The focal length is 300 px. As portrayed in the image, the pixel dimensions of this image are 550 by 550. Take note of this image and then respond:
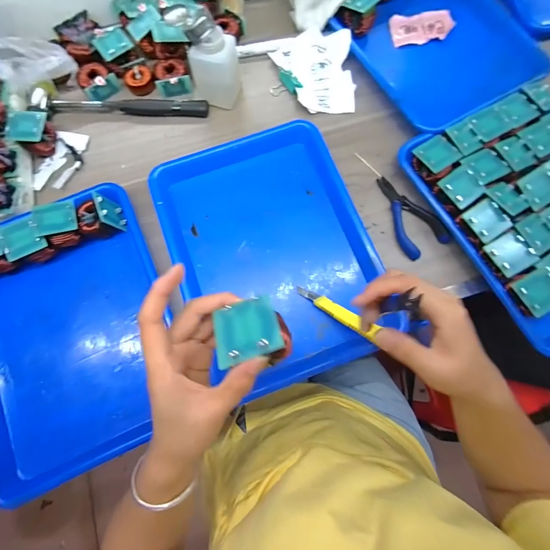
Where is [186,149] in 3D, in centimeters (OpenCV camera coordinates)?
(-14.1, -19.8, 47.2)

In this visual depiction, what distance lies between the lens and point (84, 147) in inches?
17.88

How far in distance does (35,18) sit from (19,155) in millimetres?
222

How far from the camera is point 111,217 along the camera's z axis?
1.290 ft

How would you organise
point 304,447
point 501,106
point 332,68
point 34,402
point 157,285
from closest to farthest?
point 157,285, point 304,447, point 34,402, point 501,106, point 332,68

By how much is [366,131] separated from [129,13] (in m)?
0.40

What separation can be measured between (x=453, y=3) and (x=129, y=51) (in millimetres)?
549

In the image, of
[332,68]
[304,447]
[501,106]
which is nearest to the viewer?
[304,447]

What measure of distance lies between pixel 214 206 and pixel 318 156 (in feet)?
0.54

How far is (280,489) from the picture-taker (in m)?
0.28

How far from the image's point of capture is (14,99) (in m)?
0.45

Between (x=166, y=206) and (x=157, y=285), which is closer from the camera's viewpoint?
(x=157, y=285)

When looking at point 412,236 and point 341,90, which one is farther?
point 341,90

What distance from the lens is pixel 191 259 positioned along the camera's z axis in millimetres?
408

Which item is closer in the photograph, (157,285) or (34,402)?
(157,285)

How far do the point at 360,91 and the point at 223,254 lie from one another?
0.34 metres

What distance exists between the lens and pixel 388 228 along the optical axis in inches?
16.59

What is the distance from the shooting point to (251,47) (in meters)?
0.49

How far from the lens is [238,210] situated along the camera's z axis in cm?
43.3

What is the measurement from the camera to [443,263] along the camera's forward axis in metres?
0.41

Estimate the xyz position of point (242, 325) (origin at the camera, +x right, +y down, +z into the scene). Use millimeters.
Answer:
(-22, 35, 207)

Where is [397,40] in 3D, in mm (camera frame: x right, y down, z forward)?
(207, -397, 505)

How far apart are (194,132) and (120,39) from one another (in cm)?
17.2
